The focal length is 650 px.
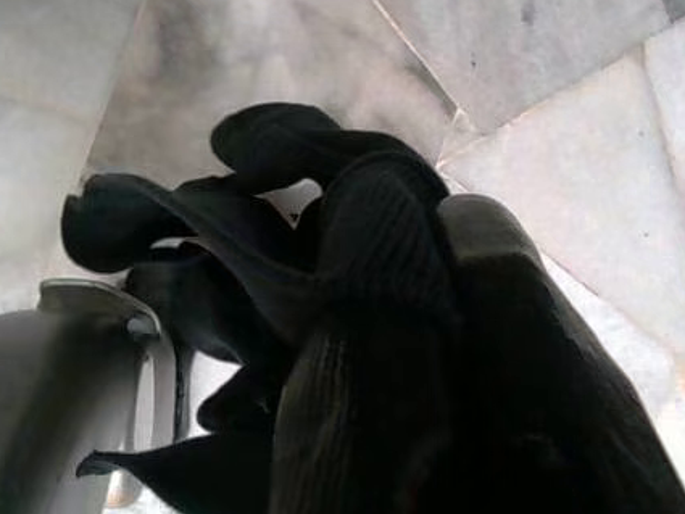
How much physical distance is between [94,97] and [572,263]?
49.2cm

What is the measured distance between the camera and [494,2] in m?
0.637

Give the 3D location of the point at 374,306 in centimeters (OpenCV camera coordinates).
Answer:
(0.3, 0.5, 6.2)

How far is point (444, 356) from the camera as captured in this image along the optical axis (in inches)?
2.38

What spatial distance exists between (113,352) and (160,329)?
78 millimetres

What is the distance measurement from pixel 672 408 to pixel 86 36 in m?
0.697

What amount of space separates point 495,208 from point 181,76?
0.557 m

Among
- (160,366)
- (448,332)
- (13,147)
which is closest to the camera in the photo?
(448,332)

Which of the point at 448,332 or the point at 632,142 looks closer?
the point at 448,332

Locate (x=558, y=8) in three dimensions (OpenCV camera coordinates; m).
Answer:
(0.212, -0.243, 0.648)

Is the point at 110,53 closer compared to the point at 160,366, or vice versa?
the point at 160,366

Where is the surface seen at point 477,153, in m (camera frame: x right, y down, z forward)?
(0.132, -0.101, 0.646)

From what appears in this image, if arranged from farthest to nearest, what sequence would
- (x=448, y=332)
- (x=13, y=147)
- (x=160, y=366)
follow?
(x=13, y=147), (x=160, y=366), (x=448, y=332)

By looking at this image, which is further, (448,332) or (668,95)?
(668,95)

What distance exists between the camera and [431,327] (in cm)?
6.1

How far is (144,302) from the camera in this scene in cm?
24.3

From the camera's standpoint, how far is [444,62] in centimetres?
63.3

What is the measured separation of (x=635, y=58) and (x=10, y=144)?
0.607 metres

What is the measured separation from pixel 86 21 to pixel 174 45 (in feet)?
0.264

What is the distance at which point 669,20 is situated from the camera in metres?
0.670

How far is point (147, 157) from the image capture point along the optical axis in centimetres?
59.4

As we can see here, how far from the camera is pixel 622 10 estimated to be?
2.165 ft

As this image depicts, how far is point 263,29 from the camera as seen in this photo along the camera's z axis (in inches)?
23.70
